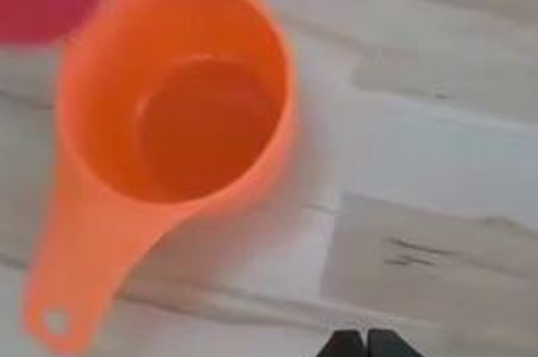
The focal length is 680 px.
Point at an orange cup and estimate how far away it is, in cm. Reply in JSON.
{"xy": [173, 101], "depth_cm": 28.5}
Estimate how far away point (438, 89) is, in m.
0.283
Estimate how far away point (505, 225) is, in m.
0.272
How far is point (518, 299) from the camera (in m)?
0.267
